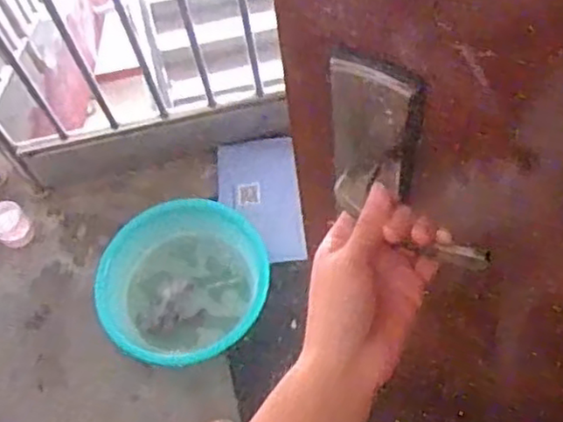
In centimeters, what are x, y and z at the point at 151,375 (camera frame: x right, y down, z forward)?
(-30.0, 38.1, 160.6)

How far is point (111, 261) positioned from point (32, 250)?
29.5cm

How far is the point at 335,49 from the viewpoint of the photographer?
0.41 meters

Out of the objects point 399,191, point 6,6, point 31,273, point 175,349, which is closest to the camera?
point 399,191

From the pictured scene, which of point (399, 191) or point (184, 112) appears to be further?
point (184, 112)

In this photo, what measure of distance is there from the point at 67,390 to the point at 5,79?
906 millimetres

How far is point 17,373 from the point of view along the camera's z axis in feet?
5.39

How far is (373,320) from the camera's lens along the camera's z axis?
0.42 metres

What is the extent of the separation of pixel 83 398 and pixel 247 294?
0.45 meters

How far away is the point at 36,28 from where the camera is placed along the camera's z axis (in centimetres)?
253.4

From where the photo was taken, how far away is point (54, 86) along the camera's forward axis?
2.40 metres

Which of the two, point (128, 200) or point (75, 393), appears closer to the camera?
point (75, 393)

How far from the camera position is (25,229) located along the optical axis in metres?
1.72

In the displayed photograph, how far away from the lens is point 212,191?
1.88 meters

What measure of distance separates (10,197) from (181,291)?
1.535ft

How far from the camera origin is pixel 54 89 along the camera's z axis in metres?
2.42

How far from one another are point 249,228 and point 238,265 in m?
0.09

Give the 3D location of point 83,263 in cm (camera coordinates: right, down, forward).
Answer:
(-47.7, 12.6, 167.9)

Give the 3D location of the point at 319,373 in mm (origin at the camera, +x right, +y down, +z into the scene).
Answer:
(23, 99, 417)

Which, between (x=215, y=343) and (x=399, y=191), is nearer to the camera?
(x=399, y=191)

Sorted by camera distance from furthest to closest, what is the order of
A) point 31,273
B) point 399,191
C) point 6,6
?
point 6,6 → point 31,273 → point 399,191

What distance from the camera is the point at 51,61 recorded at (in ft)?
8.65

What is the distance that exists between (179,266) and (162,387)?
0.928ft
